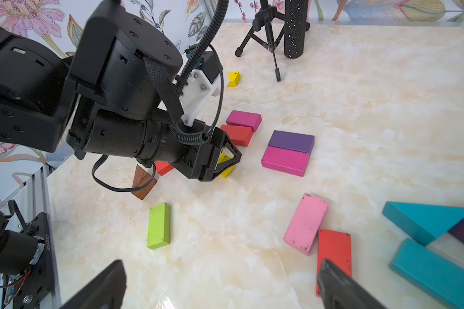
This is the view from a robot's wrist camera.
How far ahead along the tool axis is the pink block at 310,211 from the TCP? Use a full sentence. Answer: Along where the gripper points, the separation between its tips and the pink block at 310,211 is 12.0 cm.
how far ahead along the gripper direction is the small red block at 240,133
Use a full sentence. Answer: The fingertips would come level with the small red block at 240,133 after a forward move of 26.1 cm.
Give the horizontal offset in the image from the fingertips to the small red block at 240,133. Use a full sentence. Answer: The lateral move that lines the hand up with the small red block at 240,133 is 3.0 cm to the right.
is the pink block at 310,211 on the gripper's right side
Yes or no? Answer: Yes.
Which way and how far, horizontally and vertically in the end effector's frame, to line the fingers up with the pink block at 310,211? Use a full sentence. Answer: To center the pink block at 310,211 on the tool axis, the gripper moves 10.4 cm to the right and 6.4 cm down.
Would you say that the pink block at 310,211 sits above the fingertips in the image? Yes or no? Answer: Yes.
